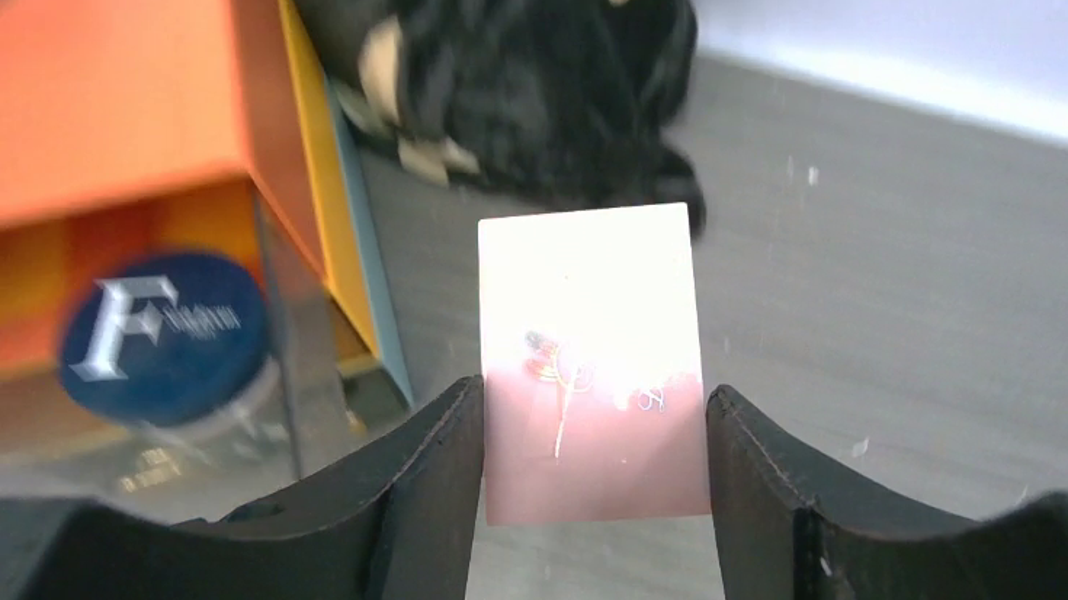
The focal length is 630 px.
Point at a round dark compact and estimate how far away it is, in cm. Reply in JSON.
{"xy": [167, 340], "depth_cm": 20.1}
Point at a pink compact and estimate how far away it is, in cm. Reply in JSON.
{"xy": [590, 334], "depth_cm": 14.4}
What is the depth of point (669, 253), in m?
0.147
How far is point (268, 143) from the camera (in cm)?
21.7
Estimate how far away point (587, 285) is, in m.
0.146
